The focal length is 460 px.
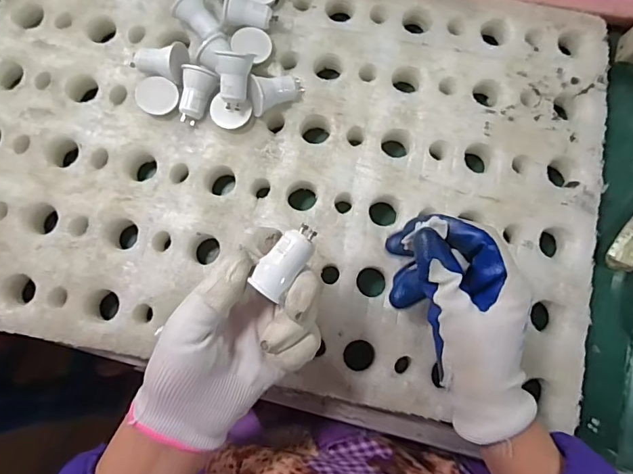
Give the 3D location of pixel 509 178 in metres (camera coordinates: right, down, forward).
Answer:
(0.163, -0.051, 0.385)

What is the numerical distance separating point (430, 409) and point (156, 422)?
7.91 inches

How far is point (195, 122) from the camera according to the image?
40.2cm

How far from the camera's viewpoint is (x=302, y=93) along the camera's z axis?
0.40m

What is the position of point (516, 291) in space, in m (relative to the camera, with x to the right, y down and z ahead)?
(0.128, 0.033, 0.296)

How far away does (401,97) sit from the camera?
1.299ft

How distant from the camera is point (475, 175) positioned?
385 millimetres

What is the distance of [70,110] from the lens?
1.320ft

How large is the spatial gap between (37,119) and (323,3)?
27.8 centimetres

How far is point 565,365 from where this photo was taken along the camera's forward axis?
14.46 inches

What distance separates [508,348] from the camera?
0.967ft

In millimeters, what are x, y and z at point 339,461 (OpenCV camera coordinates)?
(18, 175, 374)

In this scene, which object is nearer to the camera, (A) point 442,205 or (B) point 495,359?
(B) point 495,359

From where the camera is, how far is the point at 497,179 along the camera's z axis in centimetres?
38.4

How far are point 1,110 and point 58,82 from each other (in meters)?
0.06

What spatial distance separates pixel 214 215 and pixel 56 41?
22.5 cm

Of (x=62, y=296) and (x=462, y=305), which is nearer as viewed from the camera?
(x=462, y=305)

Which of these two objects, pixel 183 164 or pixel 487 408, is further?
pixel 183 164

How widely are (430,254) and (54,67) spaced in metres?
0.37

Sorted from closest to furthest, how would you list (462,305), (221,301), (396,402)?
(221,301) → (462,305) → (396,402)

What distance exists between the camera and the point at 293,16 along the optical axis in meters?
0.41

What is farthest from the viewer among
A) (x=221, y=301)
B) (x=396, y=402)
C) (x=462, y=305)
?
(x=396, y=402)

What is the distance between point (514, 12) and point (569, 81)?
0.261 ft
